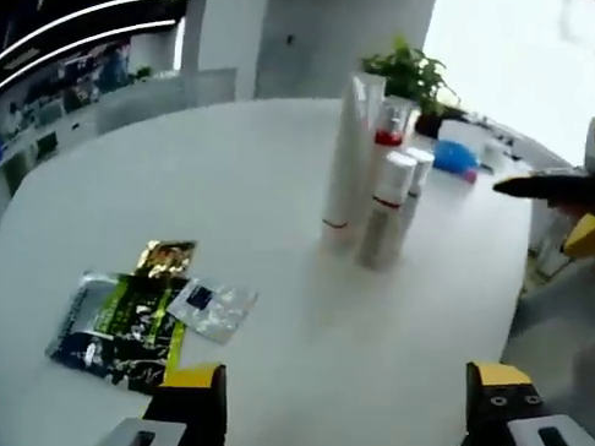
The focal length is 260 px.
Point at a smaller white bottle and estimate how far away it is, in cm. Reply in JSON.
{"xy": [381, 239], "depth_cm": 25.2}
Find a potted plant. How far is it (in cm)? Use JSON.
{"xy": [414, 76], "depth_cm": 75.3}
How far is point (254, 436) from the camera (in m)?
0.138
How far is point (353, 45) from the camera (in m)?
1.985
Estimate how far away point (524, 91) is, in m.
1.362
